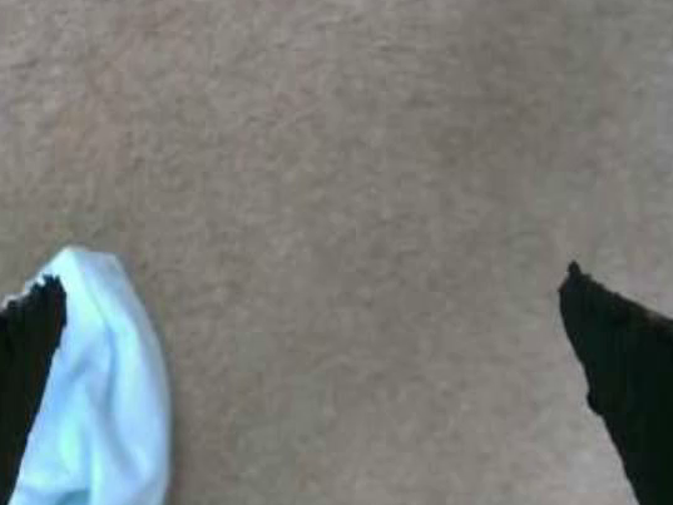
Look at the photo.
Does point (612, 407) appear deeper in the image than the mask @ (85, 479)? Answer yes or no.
No
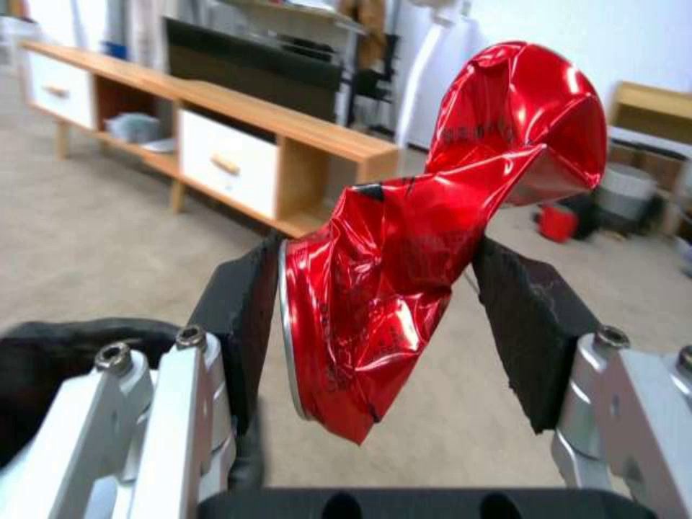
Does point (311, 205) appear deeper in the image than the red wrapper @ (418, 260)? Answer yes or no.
Yes
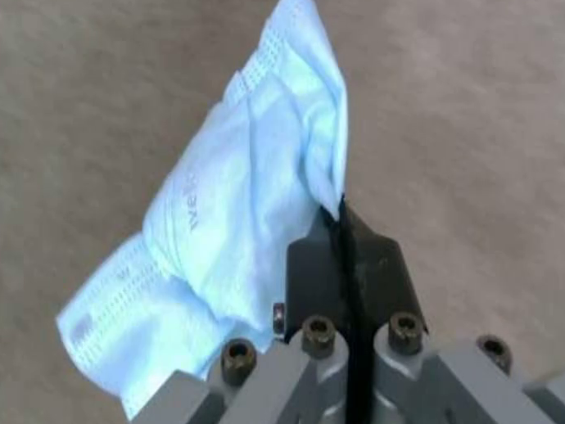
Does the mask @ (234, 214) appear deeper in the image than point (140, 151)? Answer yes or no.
No
